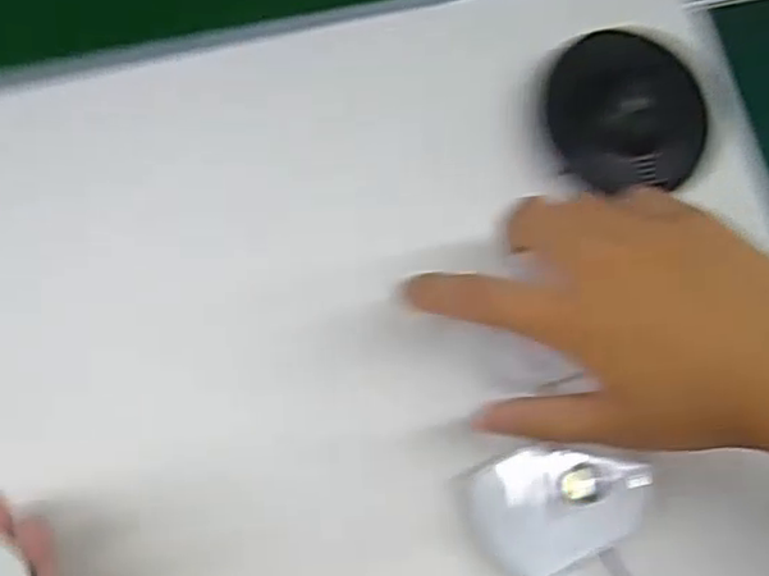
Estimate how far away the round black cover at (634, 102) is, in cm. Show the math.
Edges: (537, 112), (709, 112)
Physical span ≈ 8.9 cm
Span in pixels = 709 - 537 = 172 px
Focal length ≈ 840 px
Depth = focal length · physical span / span in pixels = 840 · 8.9 / 172 = 43.5 cm
